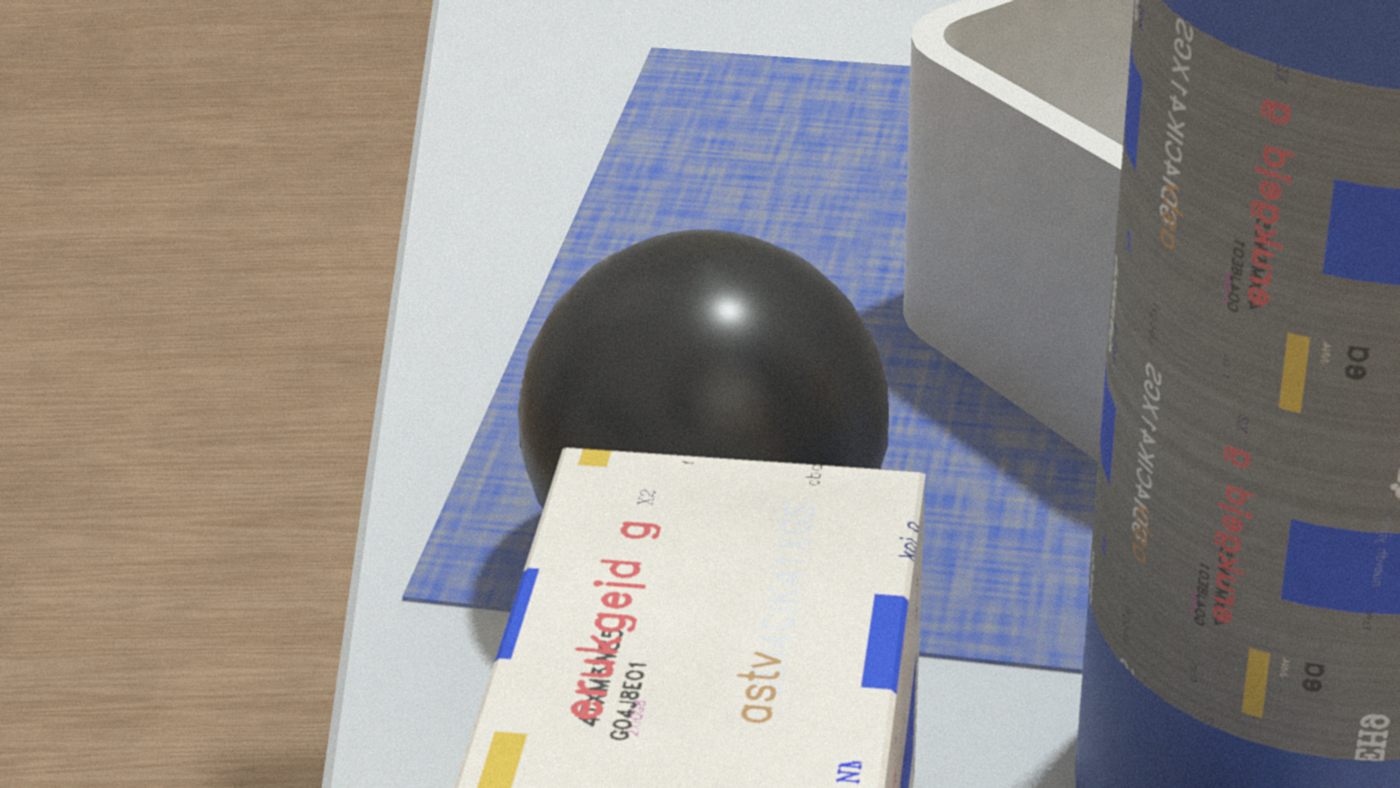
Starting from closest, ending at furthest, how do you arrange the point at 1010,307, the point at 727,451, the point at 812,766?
the point at 812,766
the point at 727,451
the point at 1010,307

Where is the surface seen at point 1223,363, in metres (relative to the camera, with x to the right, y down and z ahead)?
(0.072, -0.004, 0.379)

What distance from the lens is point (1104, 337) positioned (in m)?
0.522

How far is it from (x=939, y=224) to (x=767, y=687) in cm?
19.0

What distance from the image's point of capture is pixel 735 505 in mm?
422

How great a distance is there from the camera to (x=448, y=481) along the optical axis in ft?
1.764

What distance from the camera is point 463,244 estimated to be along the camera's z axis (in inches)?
24.13

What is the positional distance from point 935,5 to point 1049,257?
19.5cm

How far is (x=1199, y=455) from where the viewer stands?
39.0cm

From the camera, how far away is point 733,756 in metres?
0.374

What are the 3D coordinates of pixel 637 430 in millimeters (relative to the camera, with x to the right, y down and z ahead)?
(-11, 6, 463)

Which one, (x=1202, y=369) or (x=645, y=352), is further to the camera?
(x=645, y=352)

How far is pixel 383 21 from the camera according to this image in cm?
218.4

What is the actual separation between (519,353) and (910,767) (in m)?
0.162

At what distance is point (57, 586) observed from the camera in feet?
5.189

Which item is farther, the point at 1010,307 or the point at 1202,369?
the point at 1010,307

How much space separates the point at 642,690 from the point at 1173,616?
0.082 metres

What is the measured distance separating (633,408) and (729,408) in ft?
0.053

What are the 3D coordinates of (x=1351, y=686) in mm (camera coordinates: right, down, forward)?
(94, 42, 397)

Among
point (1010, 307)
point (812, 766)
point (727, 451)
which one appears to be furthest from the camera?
point (1010, 307)

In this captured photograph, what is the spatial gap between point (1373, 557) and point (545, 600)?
0.118 meters

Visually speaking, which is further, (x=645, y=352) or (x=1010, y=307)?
(x=1010, y=307)

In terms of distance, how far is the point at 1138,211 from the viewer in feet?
1.269
